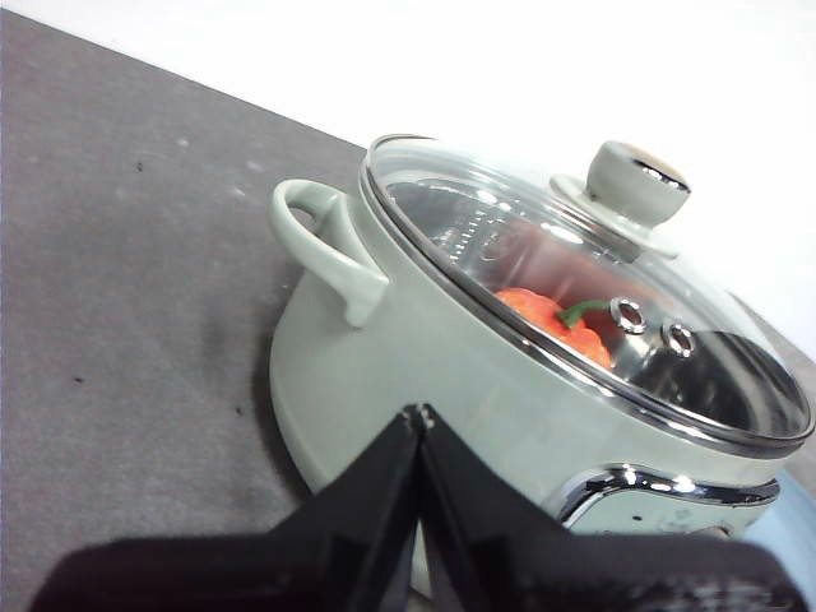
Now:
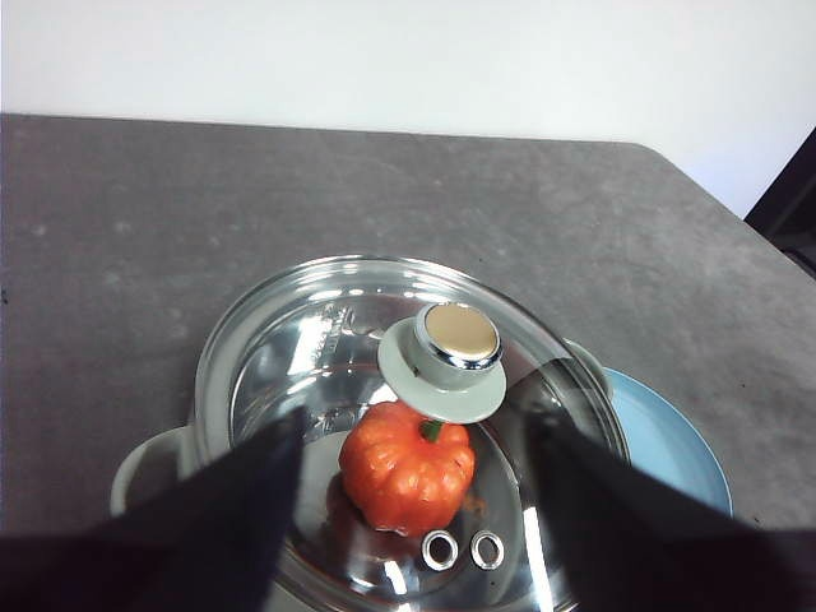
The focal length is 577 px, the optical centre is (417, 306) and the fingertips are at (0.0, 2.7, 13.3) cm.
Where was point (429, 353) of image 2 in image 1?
[623, 163]
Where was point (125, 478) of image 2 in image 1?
[286, 197]
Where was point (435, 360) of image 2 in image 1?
[629, 169]
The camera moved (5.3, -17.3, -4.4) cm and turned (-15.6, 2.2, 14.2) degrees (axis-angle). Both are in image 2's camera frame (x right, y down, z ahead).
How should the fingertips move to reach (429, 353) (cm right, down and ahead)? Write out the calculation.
Same point in image 1: (623, 163)
Lens distortion: small
Without the rotation = (623, 163) rotated by (15.6, -2.2, -14.2) degrees = (556, -68)
Shift in y = -68 - 353 = -421 px
Pixels from centre = -68 - 306 = -374 px
Depth = (focal length * move down - pixels from centre * move ahead) / shift = (577 * (-17.3) - (-374) * (-4.4)) / (-421) = (-9982.1 - 1645.6) / (-421) = -11627.7 / (-421) = 27.6 cm
Right of the camera = (x - centre x) * depth / focal length = (429 - 417) * 27.6 / 577 = 0.6 cm
Down from the camera = (y - centre y) * depth / focal length = (353 - 306) * 27.6 / 577 = 2.2 cm
From the fingertips = (right, down, depth) - fingertips = (0.6, 2.2, 27.6) - (0.0, 2.7, 13.3) = (0.6, -0.5, 14.3) cm
Would closing now pinch that exact spot? no
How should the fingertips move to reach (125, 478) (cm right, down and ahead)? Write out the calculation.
Same point in image 1: (286, 197)
Lens distortion: small
Without the rotation = (286, 197) rotated by (15.6, -2.2, -14.2) degrees = (204, 64)
Shift in y = 64 - 478 = -414 px
Pixels from centre = 64 - 306 = -242 px
Depth = (focal length * move down - pixels from centre * move ahead) / shift = (577 * (-17.3) - (-242) * (-4.4)) / (-414) = (-9982.1 - 1064.8) / (-414) = -11046.9 / (-414) = 26.7 cm
Right of the camera: about -13.3 cm
Down from the camera: about 7.9 cm
From the fingertips = (right, down, depth) - fingertips = (-13.3, 7.9, 26.7) - (0.0, 2.7, 13.3) = (-13.3, 5.2, 13.4) cm
Would closing now pinch that exact spot? no
